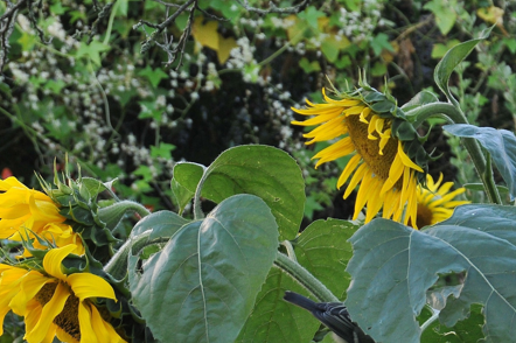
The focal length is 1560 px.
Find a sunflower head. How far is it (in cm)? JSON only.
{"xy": [369, 151], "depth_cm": 152.8}
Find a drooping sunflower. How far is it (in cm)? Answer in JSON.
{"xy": [71, 327], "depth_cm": 135.6}
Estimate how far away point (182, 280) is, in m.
1.26
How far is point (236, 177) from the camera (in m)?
1.50
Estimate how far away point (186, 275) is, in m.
1.27
